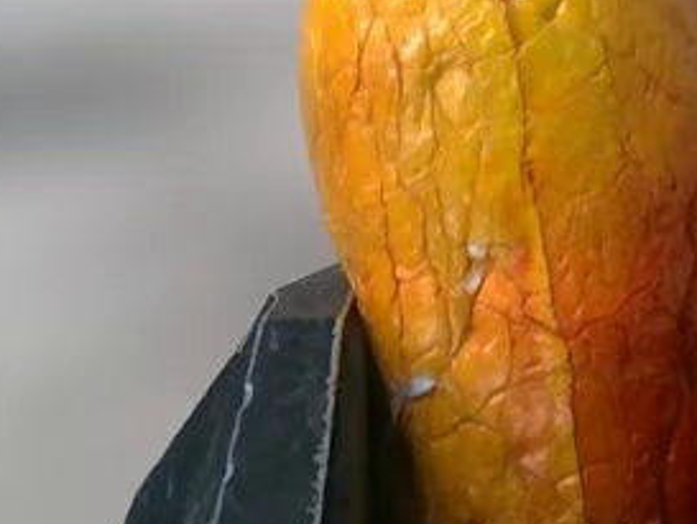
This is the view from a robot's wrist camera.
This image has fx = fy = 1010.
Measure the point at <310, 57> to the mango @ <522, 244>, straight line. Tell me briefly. Roughly 2.7 cm in a straight line.
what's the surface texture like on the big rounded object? wrinkled and creased
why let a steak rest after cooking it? Resting helps the meat hold onto its juices when it's cut.
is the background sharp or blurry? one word blurry
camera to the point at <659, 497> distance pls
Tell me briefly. Looks like 7.4 cm.
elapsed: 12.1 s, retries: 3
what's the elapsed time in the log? 12.1 s
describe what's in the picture A close-up of a wrinkled yellow-orange, fruit-like object next to a dark, angular gripper finger, against a blurry grey background.
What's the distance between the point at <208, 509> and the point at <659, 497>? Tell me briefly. approx 3.3 cm
